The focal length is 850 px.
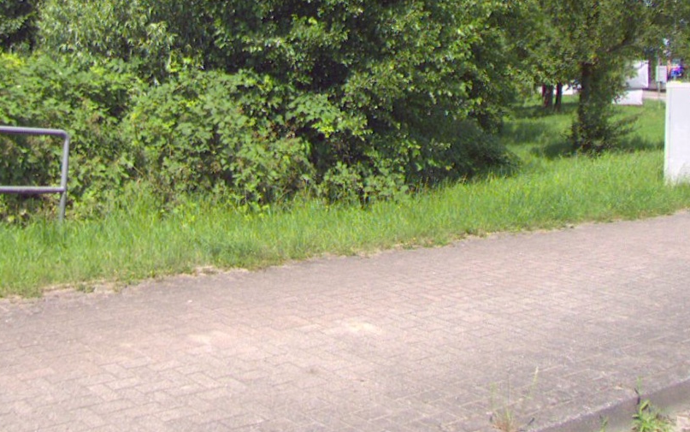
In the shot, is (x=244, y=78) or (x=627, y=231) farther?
(x=244, y=78)

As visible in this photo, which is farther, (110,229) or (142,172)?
(142,172)

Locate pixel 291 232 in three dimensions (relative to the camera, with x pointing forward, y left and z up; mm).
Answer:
(7127, 448, -132)

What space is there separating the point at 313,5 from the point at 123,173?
419 cm

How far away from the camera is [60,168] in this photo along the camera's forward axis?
8760 mm

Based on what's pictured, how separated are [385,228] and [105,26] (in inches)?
205

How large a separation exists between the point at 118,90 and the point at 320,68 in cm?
325

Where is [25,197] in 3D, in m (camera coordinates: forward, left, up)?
(8.61, 3.36, 0.15)

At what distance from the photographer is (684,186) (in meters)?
12.1

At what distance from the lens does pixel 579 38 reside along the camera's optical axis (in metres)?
23.1

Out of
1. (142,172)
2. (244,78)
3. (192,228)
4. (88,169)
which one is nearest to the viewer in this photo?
(192,228)

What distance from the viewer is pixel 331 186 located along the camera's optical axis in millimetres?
11240

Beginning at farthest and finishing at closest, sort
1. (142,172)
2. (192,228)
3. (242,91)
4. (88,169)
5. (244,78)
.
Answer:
1. (242,91)
2. (244,78)
3. (142,172)
4. (88,169)
5. (192,228)

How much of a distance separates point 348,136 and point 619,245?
454cm

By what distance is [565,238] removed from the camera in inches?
334

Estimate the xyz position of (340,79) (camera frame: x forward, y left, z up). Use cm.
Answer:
(1253, 6, 189)

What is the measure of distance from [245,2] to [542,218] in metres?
4.67

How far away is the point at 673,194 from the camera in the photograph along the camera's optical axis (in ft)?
36.8

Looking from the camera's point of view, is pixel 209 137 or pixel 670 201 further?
pixel 670 201

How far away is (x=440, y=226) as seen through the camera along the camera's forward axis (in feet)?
27.0

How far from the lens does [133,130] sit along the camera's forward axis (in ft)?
30.1

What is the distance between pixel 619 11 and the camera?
71.4 ft

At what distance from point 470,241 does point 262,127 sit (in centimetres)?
372
